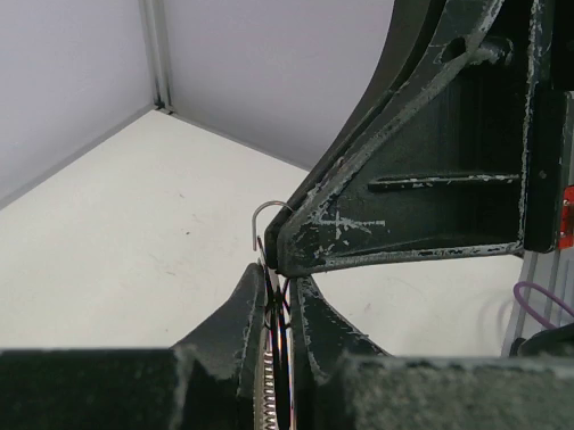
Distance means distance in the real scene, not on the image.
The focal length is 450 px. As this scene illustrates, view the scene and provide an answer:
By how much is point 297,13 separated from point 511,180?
60.7 centimetres

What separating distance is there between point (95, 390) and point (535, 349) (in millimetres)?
467

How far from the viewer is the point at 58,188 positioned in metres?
0.692

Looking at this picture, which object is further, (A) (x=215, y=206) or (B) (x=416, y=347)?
(A) (x=215, y=206)

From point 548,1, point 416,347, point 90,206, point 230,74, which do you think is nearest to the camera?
point 548,1

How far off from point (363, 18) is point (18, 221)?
1.880ft

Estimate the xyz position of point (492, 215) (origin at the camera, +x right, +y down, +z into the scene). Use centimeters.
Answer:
(6.9, 0.0, 14.9)

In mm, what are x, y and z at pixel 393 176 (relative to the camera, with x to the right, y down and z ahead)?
(33, -12, 137)

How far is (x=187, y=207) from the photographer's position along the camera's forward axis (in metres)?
0.682

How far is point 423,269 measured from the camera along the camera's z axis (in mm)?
628

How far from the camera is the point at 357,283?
1.975 ft

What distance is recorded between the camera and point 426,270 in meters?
0.626

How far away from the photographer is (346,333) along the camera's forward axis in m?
0.089

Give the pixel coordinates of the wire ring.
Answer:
(264, 215)

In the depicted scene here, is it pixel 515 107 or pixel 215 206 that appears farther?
pixel 215 206

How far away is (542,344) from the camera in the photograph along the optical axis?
0.410 metres

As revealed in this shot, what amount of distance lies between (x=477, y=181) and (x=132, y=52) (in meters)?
0.800

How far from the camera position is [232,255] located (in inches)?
24.44
